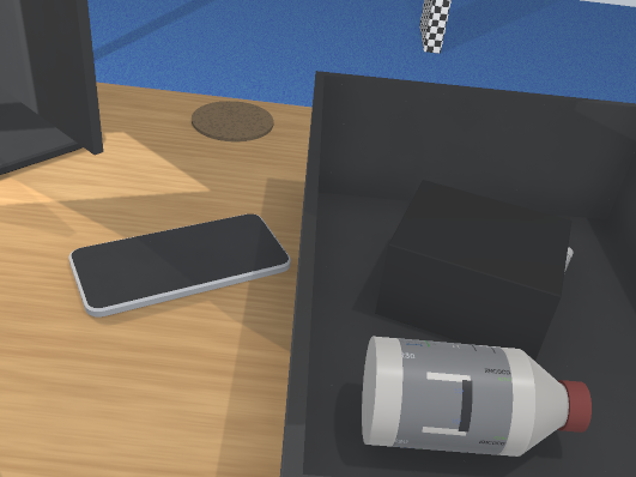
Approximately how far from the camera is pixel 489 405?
0.380 metres

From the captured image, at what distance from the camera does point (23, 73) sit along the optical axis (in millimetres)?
534

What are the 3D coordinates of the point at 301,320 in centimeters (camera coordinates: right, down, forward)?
(-0.8, 4.0, 32.9)

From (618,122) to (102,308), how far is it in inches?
17.88

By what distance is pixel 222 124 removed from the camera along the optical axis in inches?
28.73

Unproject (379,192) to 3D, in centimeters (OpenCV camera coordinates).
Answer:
(5.7, -4.3, 63.8)

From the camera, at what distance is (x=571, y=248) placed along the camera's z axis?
60.4 cm

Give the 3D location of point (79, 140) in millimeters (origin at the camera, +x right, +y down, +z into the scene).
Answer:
(-179, -73, 510)

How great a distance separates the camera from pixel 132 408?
0.425m

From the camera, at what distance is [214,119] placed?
0.737 m

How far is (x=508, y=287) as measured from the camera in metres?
0.453

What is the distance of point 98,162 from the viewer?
25.68 inches

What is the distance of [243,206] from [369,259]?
0.130 m

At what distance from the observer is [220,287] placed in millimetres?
521
